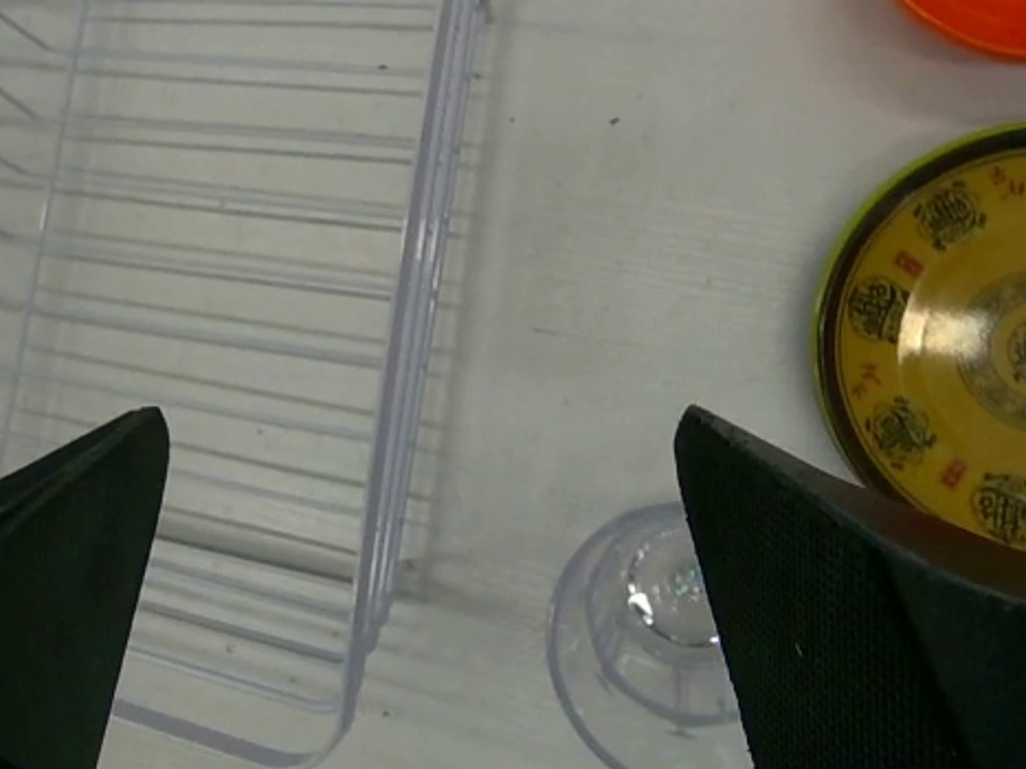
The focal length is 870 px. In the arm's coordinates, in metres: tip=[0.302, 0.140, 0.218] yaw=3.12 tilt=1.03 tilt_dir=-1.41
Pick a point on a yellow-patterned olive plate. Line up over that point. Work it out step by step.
Yellow-patterned olive plate: at (963, 297)
Going straight down, the gripper lands at: (571, 408)
Offset right in the image ≈ 0.137 m
Offset up in the image ≈ 0.036 m
Image right, in the arm's axes = (cos(yaw), sin(yaw)) = (cos(3.12), sin(3.12)) = (-1.000, 0.022)
Image up, in the arm's axes = (-sin(yaw), cos(yaw)) = (-0.022, -1.000)
Move = offset right × image right + offset up × image up = 0.137 × (-1.000, 0.022) + 0.036 × (-0.022, -1.000) = (-0.138, -0.033) m
New position = tip + move = (0.302, 0.140) + (-0.138, -0.033) = (0.164, 0.107) m
Distance to move = √((-0.138)² + (-0.033)²) = 0.142 m
Lined up before the move (within 0.02 m)? 0.142 ≥ 0.02, so no
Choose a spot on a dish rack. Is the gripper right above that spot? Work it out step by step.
Dish rack: at (88, 137)
Going straight down, the gripper lands at: (571, 408)
Offset right in the image ≈ -0.230 m
Offset up in the image ≈ 0.132 m
Image right, in the arm's axes = (cos(yaw), sin(yaw)) = (cos(3.12), sin(3.12)) = (-1.000, 0.022)
Image up, in the arm's axes = (-sin(yaw), cos(yaw)) = (-0.022, -1.000)
Move = offset right × image right + offset up × image up = -0.230 × (-1.000, 0.022) + 0.132 × (-0.022, -1.000) = (0.227, -0.137) m
New position = tip + move = (0.302, 0.140) + (0.227, -0.137) = (0.529, 0.003) m
Distance to move = √(0.227² + (-0.137)²) = 0.265 m
Lined up (within 0.02 m)? 0.265 ≥ 0.02, so no
